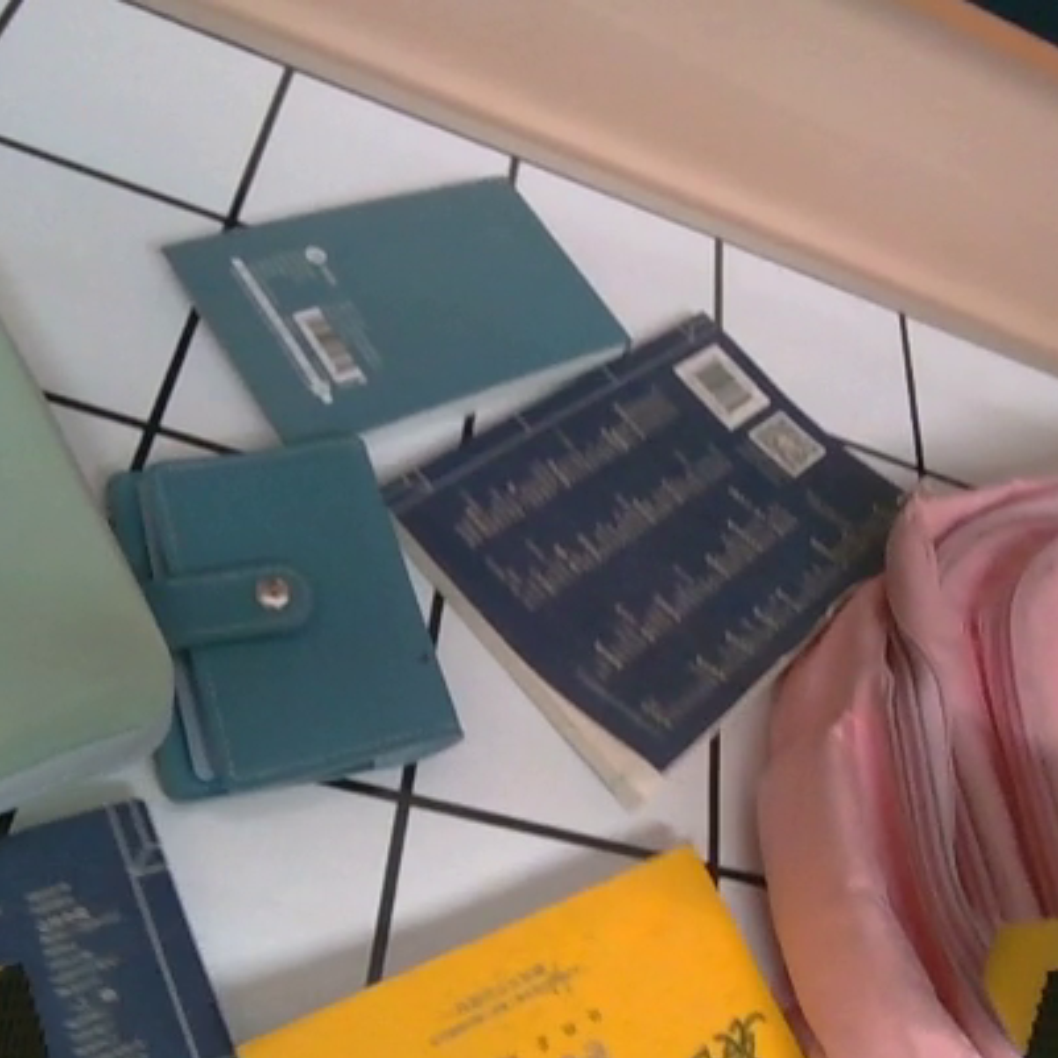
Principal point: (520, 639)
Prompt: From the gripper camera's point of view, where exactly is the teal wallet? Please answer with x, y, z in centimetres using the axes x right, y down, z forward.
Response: -6.4, -0.5, 29.2

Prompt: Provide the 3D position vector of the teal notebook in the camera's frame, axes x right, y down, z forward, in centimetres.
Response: -4.5, -12.1, 37.4

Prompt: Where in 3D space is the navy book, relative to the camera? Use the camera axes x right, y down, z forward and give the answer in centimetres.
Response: 5.3, -3.4, 36.9

